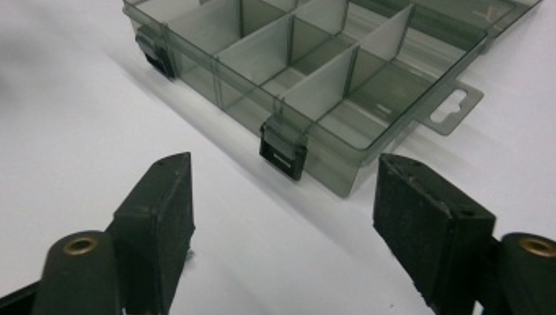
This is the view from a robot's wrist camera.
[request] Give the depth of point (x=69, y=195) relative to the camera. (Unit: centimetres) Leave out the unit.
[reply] 18.2
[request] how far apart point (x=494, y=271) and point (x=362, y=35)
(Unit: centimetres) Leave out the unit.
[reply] 24.2
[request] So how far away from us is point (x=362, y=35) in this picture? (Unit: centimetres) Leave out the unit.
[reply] 27.9
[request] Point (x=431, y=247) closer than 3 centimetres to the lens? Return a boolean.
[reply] false
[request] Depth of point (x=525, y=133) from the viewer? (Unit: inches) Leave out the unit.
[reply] 8.7
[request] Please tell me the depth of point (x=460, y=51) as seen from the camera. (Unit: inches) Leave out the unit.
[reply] 9.0
